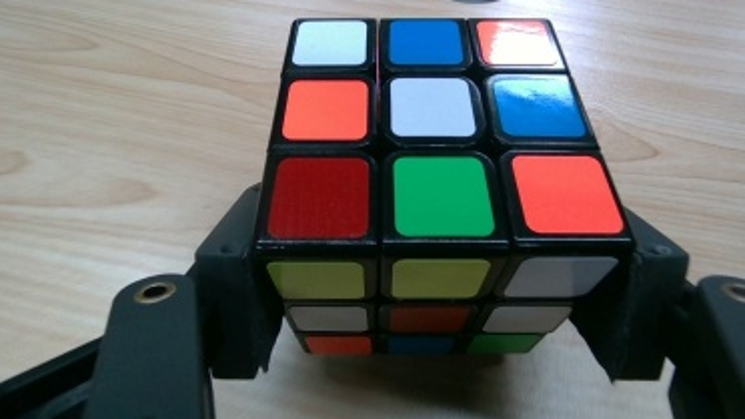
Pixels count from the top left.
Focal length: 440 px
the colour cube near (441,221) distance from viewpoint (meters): 0.062
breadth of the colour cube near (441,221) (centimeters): 5.3
